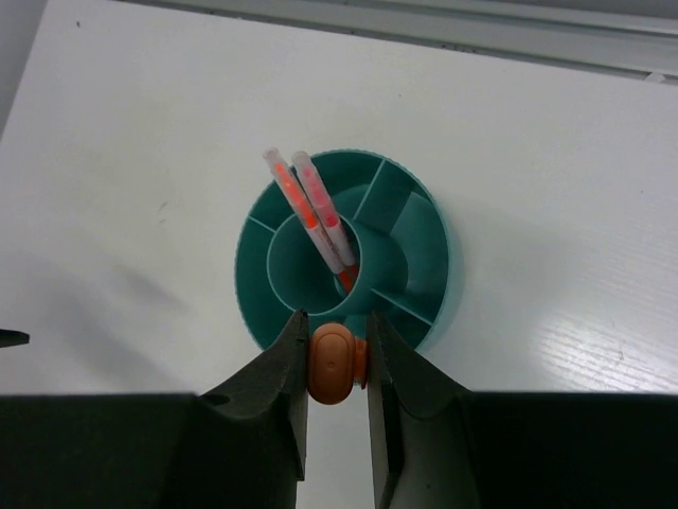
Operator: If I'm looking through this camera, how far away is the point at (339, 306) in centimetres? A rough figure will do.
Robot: approximately 23 centimeters
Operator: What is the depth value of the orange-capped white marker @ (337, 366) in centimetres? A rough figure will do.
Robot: approximately 12 centimeters
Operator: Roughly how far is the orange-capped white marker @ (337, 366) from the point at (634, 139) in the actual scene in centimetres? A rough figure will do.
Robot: approximately 28 centimeters
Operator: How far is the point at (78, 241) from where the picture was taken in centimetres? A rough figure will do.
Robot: approximately 50 centimeters
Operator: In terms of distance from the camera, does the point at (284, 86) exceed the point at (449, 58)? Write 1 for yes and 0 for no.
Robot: 1
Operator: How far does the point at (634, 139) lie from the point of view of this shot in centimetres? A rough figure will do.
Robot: approximately 29 centimeters
